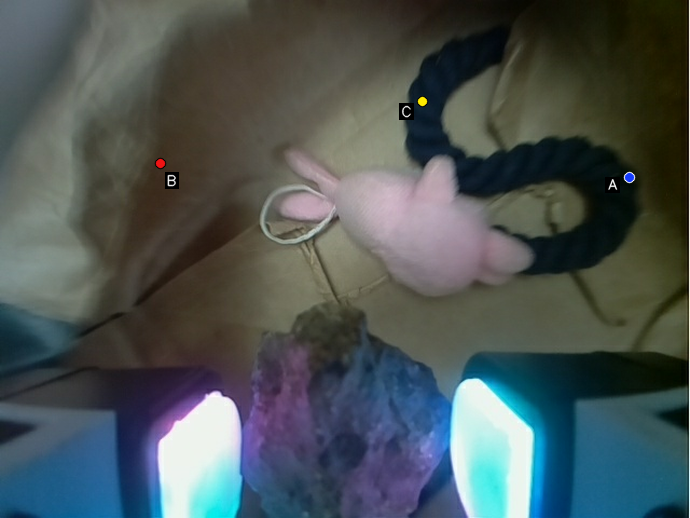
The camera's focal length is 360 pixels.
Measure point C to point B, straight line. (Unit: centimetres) Straight line: 10.8 cm.
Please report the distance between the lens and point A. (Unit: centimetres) Roughly 13.2 cm.
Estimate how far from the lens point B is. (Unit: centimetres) About 13.6 cm from the camera.
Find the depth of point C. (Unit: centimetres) It's roughly 14.3 cm from the lens.
